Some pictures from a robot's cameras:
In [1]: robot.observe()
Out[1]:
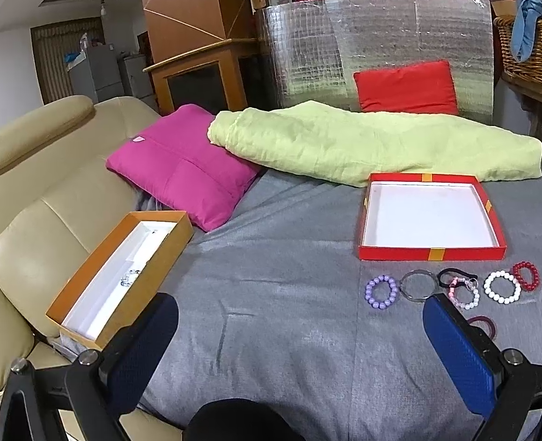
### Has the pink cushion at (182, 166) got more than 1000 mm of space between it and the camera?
no

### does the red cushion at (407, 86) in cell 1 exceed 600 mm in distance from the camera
yes

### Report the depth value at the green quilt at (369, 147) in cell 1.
It's roughly 654 mm from the lens.

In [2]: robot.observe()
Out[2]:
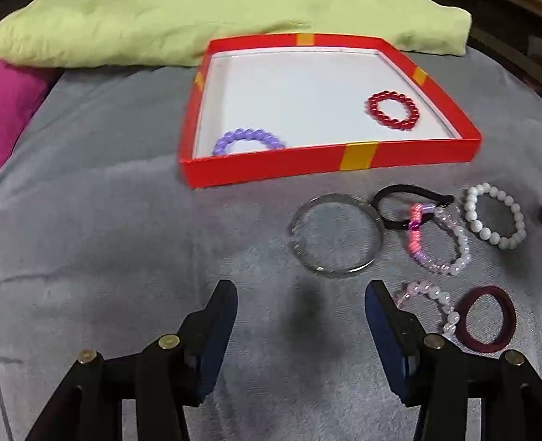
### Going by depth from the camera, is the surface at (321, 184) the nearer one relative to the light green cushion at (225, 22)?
yes

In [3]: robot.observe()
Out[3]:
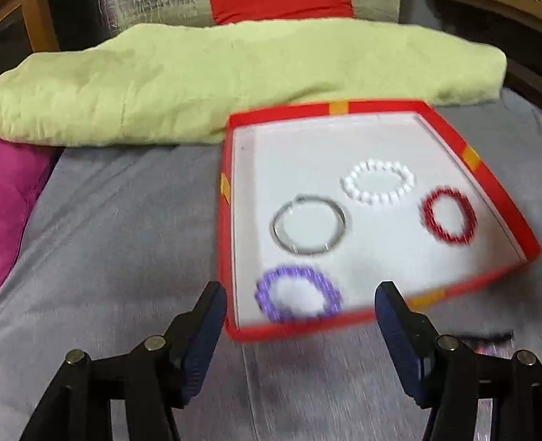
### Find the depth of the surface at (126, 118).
I'd say 298 mm.

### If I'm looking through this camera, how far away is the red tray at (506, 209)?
It's about 209 mm away.

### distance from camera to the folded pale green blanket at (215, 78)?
I'd say 318 mm.

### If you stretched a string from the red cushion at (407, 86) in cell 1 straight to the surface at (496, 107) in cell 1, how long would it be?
Just about 471 mm.

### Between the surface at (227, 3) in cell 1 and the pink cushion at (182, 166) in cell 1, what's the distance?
Around 769 mm.

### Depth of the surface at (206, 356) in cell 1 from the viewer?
About 392 mm from the camera.

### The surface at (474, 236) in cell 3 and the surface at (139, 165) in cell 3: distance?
They're about 388 mm apart.

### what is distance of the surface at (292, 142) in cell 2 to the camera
Estimated at 243 mm.

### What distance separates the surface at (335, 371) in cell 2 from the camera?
Close to 139 mm.

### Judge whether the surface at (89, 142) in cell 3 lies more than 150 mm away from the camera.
yes

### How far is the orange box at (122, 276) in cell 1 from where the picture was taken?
Somewhere near 560 mm.

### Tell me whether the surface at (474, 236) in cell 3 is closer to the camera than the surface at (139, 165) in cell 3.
yes

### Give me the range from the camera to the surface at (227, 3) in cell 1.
Depth: 915 mm.

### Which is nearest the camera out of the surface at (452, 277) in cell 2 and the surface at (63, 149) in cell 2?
The surface at (452, 277) in cell 2 is closer to the camera.

